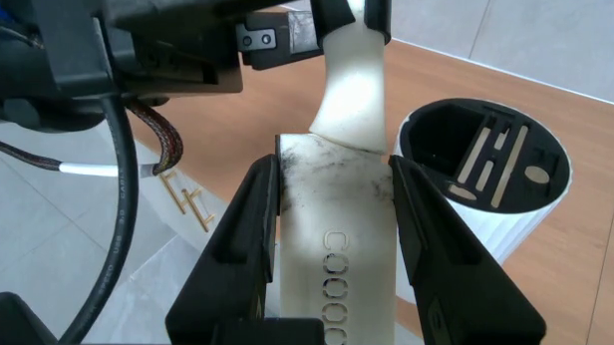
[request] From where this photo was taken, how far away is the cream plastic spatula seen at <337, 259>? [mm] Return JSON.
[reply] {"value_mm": 119}
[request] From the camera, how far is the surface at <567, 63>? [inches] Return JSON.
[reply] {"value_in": 24.7}
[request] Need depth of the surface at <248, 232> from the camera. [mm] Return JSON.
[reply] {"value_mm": 93}
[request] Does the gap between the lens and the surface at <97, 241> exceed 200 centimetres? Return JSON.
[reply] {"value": false}
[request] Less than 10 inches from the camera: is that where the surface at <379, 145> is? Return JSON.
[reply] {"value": true}
